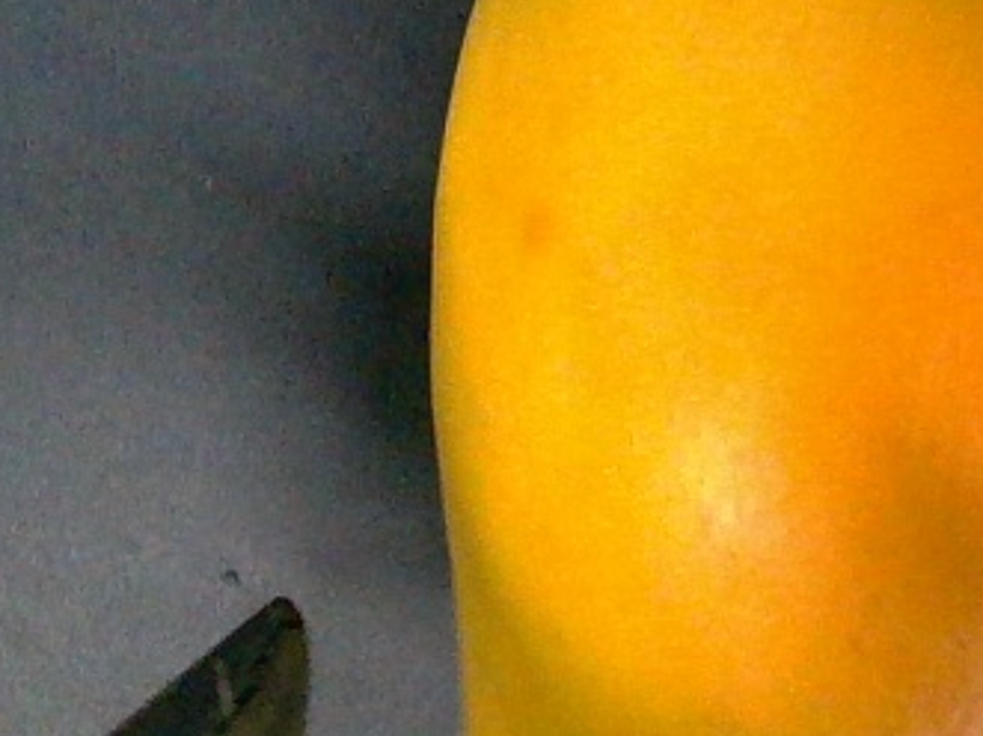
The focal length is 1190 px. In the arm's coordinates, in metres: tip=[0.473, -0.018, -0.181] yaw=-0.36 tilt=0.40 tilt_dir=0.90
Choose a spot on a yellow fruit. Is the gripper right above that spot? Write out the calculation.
Yellow fruit: pixel (936, 164)
Spot straight below the gripper: (738, 650)
Error right in the picture ≈ 0.001 m
Error up in the picture ≈ 0.039 m
Picture right, in the arm's axes = (cos(yaw), sin(yaw)) = (cos(-0.36), sin(-0.36)) = (0.936, -0.352)
Picture up, in the arm's axes = (-sin(yaw), cos(yaw)) = (0.352, 0.936)
Move = error right × picture right + error up × picture up = 0.001 × (0.936, -0.352) + 0.039 × (0.352, 0.936) = (0.015, 0.036) m
Goal = tip + move = (0.473, -0.018) + (0.015, 0.036) = (0.488, 0.018) m
Distance to move = √(0.015² + 0.036²) = 0.039 m
Lined up (within 0.02 m)? 0.039 ≥ 0.02, so no
